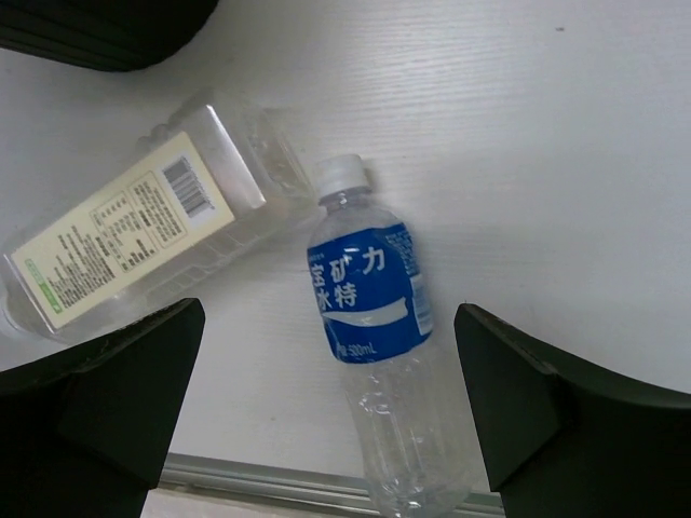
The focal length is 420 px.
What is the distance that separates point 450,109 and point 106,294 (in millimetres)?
230

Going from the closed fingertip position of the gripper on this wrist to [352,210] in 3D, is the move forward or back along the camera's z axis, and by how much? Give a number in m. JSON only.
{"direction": "forward", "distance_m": 0.093}

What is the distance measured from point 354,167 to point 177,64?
15.5 cm

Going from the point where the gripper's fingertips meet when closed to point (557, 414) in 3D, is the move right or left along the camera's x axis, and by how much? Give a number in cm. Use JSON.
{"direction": "right", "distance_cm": 4.6}

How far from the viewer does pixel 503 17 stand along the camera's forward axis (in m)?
0.244

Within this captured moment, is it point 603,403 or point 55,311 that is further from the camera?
point 55,311

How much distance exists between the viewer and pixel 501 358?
0.106 metres

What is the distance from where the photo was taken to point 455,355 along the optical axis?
28.3 centimetres

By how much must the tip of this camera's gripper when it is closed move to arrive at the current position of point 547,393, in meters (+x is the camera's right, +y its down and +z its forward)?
(0.046, 0.008, -0.068)

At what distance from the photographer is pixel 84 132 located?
315 mm

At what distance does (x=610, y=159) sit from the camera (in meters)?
0.244

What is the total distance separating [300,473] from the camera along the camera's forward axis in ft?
1.064

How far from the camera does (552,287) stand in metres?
0.262

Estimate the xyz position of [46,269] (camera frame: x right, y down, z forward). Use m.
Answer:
(-0.173, 0.002, 0.242)

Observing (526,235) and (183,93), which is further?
(183,93)

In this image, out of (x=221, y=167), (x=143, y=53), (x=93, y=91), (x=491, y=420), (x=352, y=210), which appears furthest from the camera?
(x=93, y=91)

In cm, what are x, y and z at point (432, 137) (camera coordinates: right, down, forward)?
(5.4, -8.0, 26.3)

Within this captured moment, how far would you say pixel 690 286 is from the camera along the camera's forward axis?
0.806 feet

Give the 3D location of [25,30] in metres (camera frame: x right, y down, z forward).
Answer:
(-0.163, -0.119, 0.213)

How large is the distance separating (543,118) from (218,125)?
18.5 cm

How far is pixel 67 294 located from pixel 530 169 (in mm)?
283

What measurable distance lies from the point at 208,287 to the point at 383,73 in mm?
192

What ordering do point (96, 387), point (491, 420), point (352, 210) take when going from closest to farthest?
1. point (96, 387)
2. point (491, 420)
3. point (352, 210)

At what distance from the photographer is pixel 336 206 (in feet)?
0.809

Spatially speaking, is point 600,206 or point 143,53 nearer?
point 600,206

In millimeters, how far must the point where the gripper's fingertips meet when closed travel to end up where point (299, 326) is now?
159

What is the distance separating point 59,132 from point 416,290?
295mm
